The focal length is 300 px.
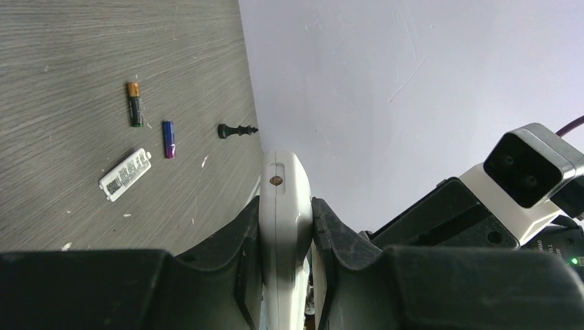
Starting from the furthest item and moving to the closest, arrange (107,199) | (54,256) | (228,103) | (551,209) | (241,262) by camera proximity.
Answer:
(228,103)
(107,199)
(551,209)
(241,262)
(54,256)

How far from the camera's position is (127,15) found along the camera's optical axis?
286 mm

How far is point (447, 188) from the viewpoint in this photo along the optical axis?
20.6 cm

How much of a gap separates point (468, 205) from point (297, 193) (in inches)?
5.71

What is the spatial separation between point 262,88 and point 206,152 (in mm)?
290

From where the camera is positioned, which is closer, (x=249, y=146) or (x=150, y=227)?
(x=150, y=227)

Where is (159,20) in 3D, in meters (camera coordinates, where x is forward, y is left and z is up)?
(0.334, 0.151, 0.165)

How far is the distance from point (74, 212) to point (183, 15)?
28.2 cm

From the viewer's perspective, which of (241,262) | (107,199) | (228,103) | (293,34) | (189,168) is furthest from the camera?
(293,34)

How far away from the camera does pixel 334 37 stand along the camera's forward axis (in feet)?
2.04

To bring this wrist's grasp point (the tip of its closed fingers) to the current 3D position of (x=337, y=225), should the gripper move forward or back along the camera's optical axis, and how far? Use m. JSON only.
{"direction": "back", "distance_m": 0.048}

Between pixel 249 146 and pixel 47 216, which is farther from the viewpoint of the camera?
pixel 249 146

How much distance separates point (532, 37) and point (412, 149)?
31.3 centimetres

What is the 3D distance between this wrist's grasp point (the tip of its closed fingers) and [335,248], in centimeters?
7.0

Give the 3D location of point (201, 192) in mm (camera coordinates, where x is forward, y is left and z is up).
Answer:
(423, 129, -38)

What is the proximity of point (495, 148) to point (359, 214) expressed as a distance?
0.65m

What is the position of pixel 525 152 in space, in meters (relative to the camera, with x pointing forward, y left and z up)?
(0.184, -0.145, 0.008)

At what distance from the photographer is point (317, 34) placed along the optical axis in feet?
2.04

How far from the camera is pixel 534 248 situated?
0.23 meters

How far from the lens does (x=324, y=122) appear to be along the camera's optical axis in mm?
711

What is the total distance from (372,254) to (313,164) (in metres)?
0.69

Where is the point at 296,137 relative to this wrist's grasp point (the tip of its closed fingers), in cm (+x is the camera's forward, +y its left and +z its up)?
(58.6, -1.4, 8.7)

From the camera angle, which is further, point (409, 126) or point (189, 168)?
point (409, 126)

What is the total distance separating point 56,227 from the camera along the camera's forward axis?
0.21m

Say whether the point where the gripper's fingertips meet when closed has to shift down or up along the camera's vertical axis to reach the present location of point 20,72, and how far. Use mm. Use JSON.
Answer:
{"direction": "up", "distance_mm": 79}

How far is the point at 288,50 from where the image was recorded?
2.100 ft

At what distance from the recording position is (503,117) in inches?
26.01
